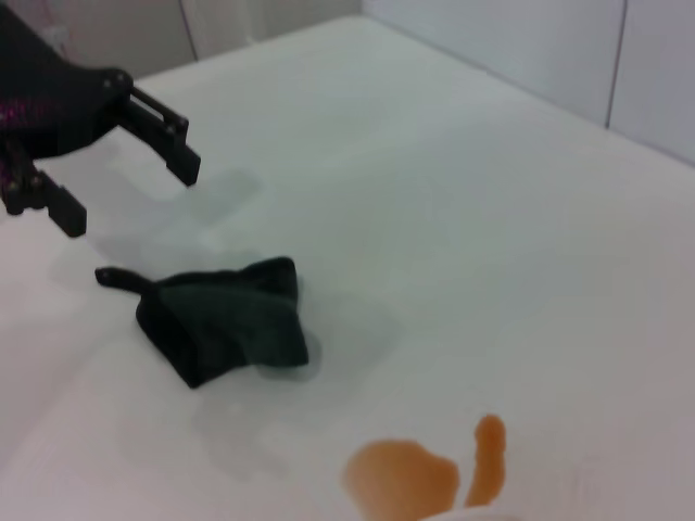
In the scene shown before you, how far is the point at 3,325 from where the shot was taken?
0.436 metres

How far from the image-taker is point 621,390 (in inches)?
13.48

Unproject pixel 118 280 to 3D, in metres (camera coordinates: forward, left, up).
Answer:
(0.459, 0.163, -0.013)

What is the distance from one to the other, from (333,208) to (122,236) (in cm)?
16.1

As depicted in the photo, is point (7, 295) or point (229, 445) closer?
point (229, 445)

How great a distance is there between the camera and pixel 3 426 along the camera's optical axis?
0.369 metres

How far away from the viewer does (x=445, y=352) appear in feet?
1.227

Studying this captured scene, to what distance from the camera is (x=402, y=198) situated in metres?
0.502

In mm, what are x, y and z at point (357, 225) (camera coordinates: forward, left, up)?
(479, -2, 27)

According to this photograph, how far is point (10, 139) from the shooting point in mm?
298

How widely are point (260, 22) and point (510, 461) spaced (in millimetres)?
1306

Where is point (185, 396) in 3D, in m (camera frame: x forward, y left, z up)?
(0.369, 0.095, -0.075)

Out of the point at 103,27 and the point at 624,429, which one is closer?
the point at 624,429

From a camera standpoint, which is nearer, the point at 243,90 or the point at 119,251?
the point at 119,251

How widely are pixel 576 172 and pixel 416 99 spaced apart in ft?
0.610

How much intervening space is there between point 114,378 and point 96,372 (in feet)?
0.045

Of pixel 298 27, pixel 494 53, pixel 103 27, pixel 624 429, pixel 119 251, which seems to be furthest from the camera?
pixel 103 27

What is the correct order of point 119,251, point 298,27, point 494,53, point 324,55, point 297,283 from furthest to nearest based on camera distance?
point 298,27 > point 324,55 > point 494,53 > point 119,251 > point 297,283

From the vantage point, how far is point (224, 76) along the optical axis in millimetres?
706

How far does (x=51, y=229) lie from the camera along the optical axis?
1.696 feet

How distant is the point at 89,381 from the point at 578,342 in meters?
0.281

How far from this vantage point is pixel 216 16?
1631 mm

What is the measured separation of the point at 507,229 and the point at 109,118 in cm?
26.6
